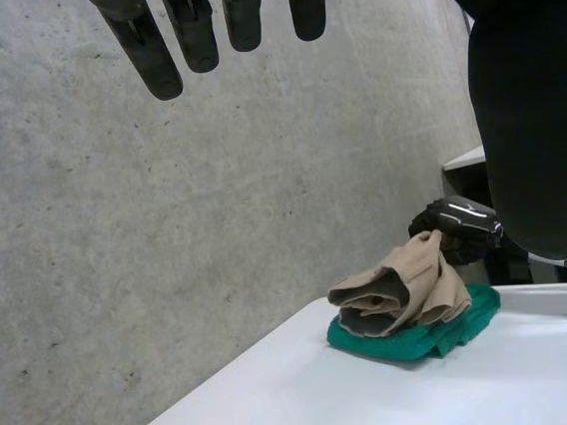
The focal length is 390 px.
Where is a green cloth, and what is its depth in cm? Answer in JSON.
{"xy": [419, 337], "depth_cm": 49.6}
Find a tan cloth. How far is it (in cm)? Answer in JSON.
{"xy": [404, 295], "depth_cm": 53.4}
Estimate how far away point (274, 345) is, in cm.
71.8
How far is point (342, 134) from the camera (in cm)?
113.9
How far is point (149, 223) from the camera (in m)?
0.64
